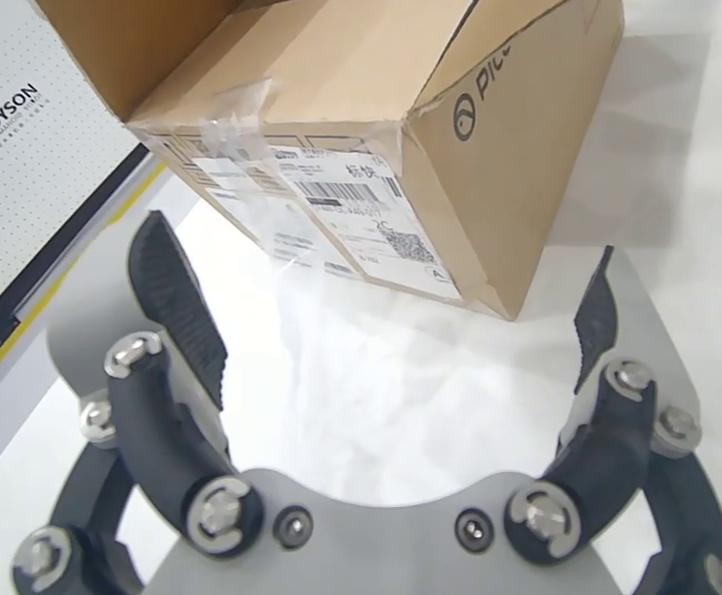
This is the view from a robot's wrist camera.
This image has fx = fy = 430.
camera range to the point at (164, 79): 292 millimetres
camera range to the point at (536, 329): 247 millimetres
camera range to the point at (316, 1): 235 millimetres
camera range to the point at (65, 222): 2121 millimetres
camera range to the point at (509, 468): 223 millimetres
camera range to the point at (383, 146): 151 millimetres
